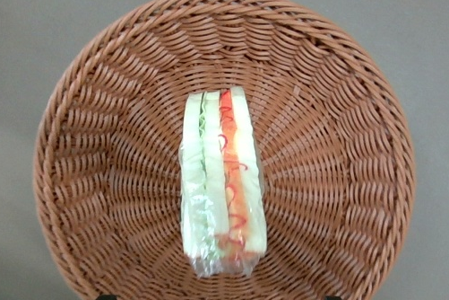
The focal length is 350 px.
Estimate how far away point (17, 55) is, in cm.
30.6
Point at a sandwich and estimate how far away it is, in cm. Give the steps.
Pixel: (220, 185)
Opposite edges: (181, 182), (260, 180)
Size in pixels = sqrt((260 - 181)**2 + (182 - 180)**2) = 79 px
Physical size ~ 5.2 cm
Depth = focal length * physical size / size in pixels = 350 * 5.2 / 79 = 23.0 cm
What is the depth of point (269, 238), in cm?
31.4
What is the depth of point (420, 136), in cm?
31.1
